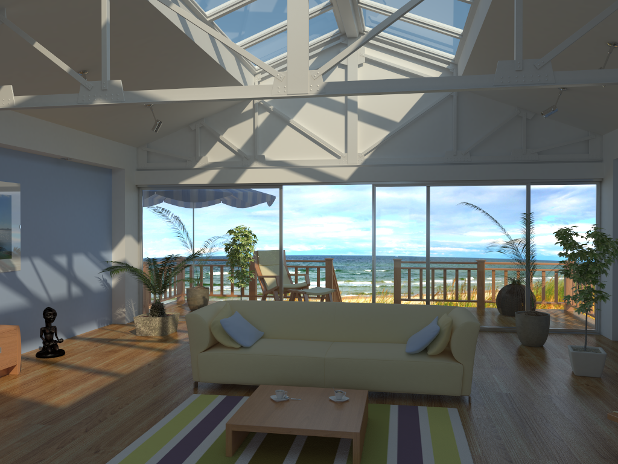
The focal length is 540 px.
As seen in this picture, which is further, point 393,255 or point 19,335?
point 393,255

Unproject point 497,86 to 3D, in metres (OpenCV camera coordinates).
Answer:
(1.16, -0.89, 3.28)

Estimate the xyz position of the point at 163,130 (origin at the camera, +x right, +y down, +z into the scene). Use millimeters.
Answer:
(-2074, -1445, 7648)

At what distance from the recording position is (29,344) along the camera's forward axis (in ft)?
19.5

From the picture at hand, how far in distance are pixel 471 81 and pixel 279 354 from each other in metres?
2.56

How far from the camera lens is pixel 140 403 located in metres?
4.18

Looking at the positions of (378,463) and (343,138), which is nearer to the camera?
(378,463)

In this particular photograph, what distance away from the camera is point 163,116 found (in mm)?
7098

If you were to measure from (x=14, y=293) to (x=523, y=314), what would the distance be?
5.67 m

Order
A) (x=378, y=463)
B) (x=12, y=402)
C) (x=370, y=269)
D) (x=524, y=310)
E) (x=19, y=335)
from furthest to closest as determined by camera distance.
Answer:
1. (x=370, y=269)
2. (x=524, y=310)
3. (x=19, y=335)
4. (x=12, y=402)
5. (x=378, y=463)

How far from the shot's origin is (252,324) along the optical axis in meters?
5.09

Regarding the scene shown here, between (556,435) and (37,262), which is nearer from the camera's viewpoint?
(556,435)

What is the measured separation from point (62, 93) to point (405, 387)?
4.36 m

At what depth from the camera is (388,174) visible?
286 inches

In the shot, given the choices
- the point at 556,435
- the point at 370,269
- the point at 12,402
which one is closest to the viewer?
the point at 556,435

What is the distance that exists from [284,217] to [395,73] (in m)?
7.15

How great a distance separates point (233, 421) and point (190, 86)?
175 inches

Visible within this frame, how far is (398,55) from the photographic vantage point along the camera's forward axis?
7.32 metres

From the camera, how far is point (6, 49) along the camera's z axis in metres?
4.35

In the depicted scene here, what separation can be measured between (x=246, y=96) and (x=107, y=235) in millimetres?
4727

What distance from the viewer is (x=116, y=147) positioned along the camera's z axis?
736 cm

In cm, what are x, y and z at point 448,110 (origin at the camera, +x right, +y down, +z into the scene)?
(188, -163, 721)

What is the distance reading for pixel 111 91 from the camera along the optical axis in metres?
3.72
